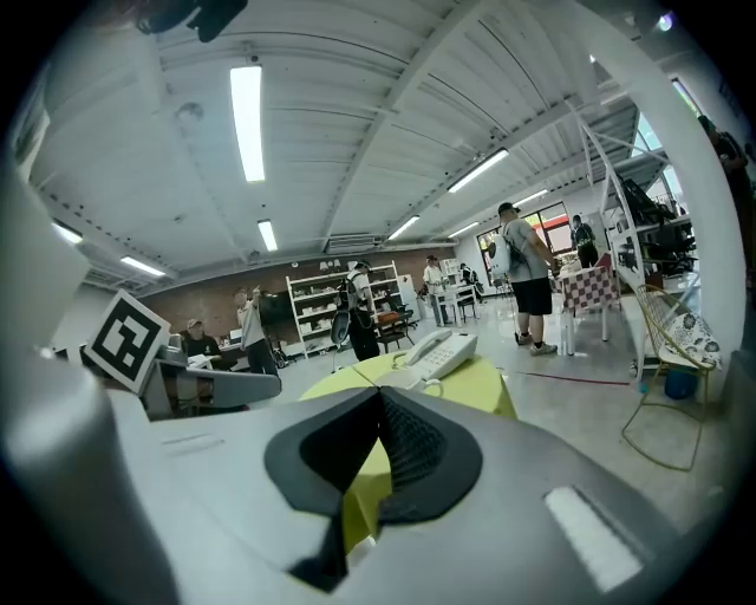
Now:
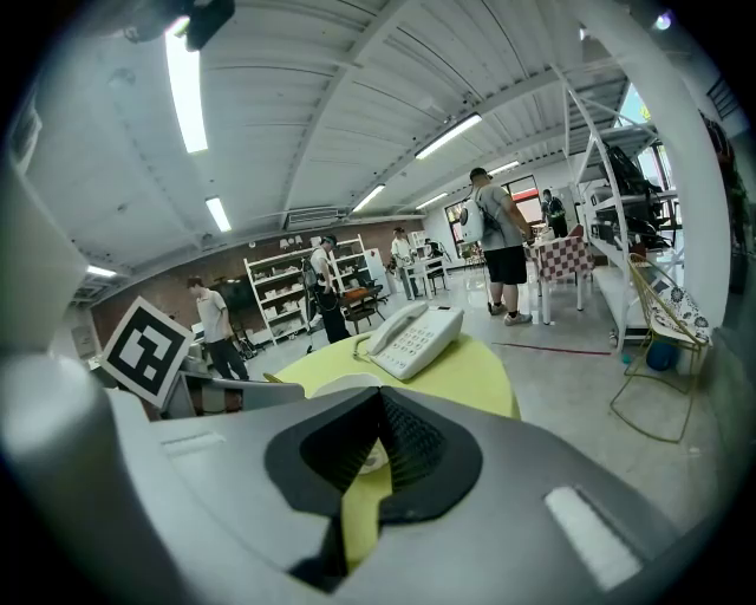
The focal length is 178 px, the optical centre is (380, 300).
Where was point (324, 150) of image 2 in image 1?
[364, 185]
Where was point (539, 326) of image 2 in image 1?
[563, 357]
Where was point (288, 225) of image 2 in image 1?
[329, 249]
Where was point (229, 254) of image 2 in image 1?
[273, 271]
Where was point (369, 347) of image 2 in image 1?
[405, 360]
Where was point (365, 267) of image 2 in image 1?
[397, 292]
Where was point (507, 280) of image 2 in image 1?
[533, 311]
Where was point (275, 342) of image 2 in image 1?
[307, 355]
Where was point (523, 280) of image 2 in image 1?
[549, 311]
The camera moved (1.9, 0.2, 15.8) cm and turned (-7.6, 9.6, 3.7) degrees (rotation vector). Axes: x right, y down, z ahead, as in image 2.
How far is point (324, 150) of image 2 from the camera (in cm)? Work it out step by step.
Match in image 1: (364, 185)
Lens distortion: too large to triangulate
Depth ≈ 192.2 cm
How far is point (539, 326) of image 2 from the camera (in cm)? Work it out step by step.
Match in image 1: (563, 357)
Lens distortion: too large to triangulate
Depth ≈ 133.1 cm
